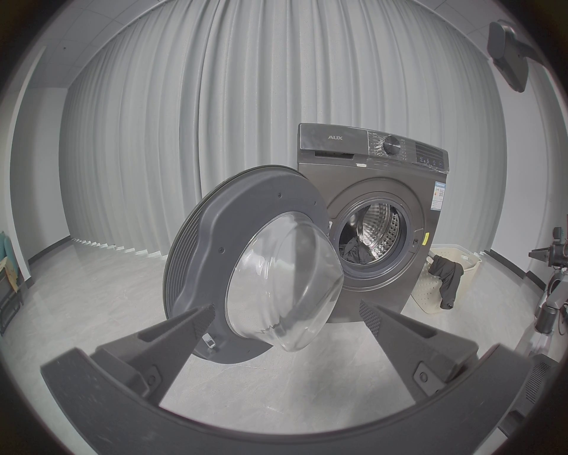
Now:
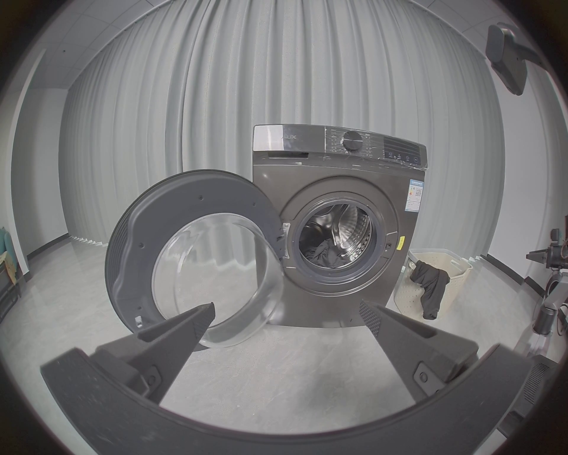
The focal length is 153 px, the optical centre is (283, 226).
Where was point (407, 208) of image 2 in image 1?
[432, 207]
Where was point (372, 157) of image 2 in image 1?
[407, 160]
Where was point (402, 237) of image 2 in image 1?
[427, 233]
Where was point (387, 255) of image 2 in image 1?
[414, 250]
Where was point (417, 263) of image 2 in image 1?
[434, 257]
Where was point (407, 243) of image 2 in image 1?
[430, 239]
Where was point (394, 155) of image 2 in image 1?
[424, 159]
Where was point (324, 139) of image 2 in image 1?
[368, 142]
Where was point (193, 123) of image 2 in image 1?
[210, 119]
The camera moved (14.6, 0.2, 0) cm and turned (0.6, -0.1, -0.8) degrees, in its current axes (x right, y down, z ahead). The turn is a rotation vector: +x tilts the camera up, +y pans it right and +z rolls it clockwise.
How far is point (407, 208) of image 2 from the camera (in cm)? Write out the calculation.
In image 1: (432, 207)
Lens distortion: too large to triangulate
Depth ≈ 44.4 cm
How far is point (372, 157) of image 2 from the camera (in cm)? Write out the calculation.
In image 1: (407, 160)
Lens distortion: too large to triangulate
Depth ≈ 39.7 cm
